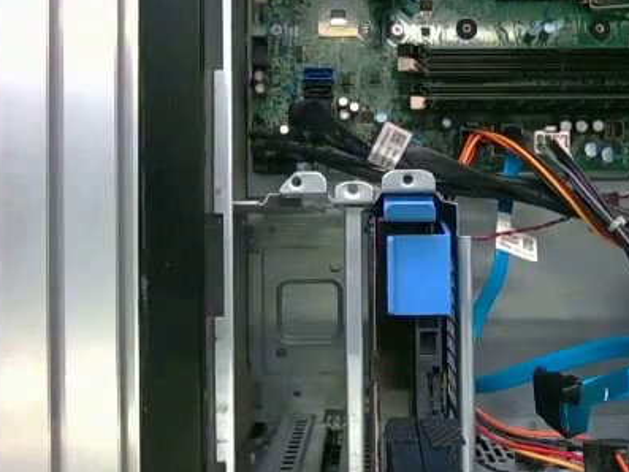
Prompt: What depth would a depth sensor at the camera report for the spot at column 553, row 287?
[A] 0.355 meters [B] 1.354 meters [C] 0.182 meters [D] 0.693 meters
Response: [A] 0.355 meters

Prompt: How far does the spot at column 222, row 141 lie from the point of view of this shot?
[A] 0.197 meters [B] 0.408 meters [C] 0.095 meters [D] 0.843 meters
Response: [A] 0.197 meters

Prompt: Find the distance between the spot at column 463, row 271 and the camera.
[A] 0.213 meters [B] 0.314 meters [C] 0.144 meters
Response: [A] 0.213 meters

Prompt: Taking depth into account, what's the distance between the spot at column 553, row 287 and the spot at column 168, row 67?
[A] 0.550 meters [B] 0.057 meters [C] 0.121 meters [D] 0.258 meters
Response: [D] 0.258 meters

